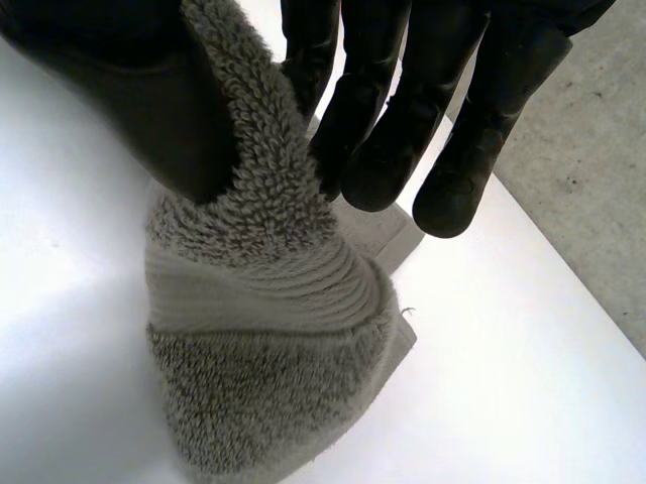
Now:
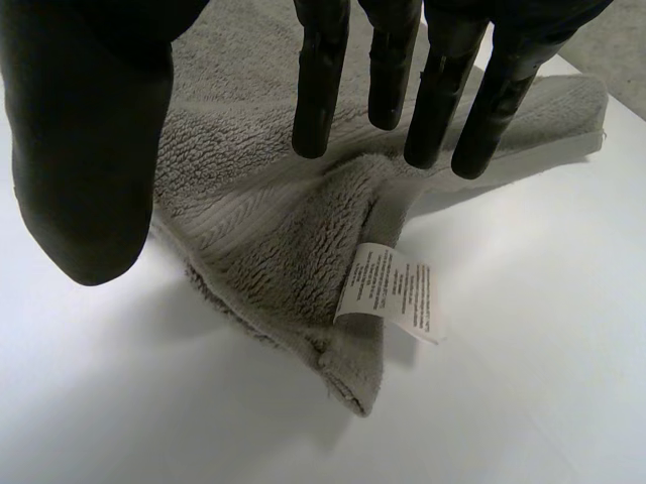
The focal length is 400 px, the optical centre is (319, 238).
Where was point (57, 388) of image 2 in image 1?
out of view
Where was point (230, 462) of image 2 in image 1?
out of view
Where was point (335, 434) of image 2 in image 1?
out of view
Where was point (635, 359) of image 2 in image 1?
out of view
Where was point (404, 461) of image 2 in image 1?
out of view
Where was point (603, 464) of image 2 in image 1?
out of view
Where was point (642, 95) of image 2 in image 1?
[548, 218]
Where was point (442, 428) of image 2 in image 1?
out of view
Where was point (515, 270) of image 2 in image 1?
[411, 392]
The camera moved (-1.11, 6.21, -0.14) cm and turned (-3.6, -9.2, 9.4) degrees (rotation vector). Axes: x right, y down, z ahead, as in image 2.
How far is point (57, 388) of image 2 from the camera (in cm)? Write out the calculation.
In image 1: out of view, so can't triangulate
Estimated depth ~ 20.3 cm
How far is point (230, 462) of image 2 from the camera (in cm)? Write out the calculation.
In image 1: out of view, so can't triangulate
Estimated depth ~ 20.1 cm
